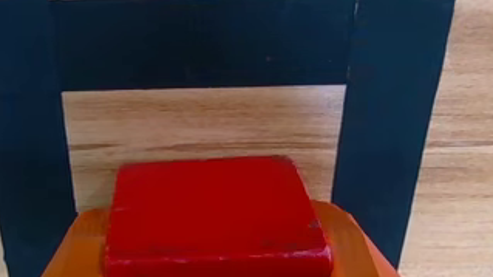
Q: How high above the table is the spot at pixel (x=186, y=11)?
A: ~0.0 centimetres
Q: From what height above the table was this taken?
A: ~12.7 centimetres
